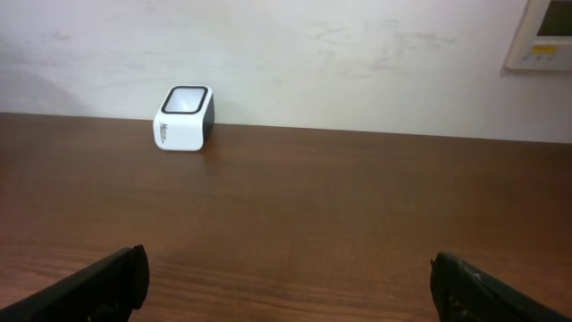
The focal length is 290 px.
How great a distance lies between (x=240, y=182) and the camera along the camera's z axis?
0.443 m

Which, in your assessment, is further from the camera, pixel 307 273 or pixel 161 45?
pixel 161 45

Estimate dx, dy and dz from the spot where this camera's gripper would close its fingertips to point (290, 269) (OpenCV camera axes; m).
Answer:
(0.008, 0.080, 0.207)

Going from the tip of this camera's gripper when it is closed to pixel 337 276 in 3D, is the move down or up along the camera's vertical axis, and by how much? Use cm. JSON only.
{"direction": "down", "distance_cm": 8.4}

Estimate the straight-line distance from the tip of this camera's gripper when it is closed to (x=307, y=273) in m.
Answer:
0.220

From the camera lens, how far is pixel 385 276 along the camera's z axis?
29.4cm

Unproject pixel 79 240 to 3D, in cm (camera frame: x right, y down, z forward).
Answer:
(-23.7, 9.3, 33.4)

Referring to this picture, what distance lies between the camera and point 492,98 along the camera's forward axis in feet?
1.788

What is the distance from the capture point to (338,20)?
1.689 feet

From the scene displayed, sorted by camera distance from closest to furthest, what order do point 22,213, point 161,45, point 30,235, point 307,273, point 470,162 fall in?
point 307,273 < point 30,235 < point 22,213 < point 470,162 < point 161,45

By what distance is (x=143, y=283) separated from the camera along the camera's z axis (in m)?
0.099

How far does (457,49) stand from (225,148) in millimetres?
453

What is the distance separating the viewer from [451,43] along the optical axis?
50.8cm

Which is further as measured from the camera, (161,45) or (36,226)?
(161,45)

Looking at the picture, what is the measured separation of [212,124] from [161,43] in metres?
0.191

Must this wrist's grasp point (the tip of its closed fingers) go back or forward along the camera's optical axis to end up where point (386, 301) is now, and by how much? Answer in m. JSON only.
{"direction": "forward", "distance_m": 0.176}

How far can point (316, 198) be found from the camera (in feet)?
1.346

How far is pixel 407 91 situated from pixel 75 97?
0.732m

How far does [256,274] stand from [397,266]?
0.489ft

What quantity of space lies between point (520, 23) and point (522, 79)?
0.100 metres

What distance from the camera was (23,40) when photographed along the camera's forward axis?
0.619 meters

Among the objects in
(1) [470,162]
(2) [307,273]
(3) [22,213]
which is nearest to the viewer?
(2) [307,273]

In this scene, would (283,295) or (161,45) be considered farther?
(161,45)

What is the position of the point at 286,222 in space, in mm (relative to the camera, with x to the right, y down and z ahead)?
(4, 79, 366)

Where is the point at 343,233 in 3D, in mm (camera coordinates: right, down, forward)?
(72, 89, 348)

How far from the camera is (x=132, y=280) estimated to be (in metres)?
0.090

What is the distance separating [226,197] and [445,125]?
1.505 feet
